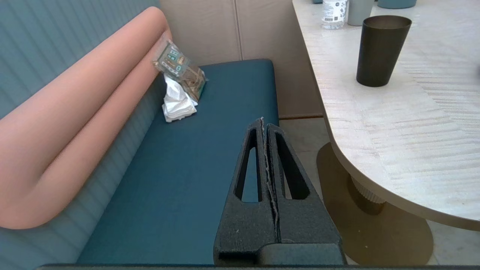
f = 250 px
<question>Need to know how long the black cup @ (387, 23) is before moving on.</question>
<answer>12.8 centimetres</answer>
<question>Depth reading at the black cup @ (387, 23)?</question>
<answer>44.8 centimetres</answer>
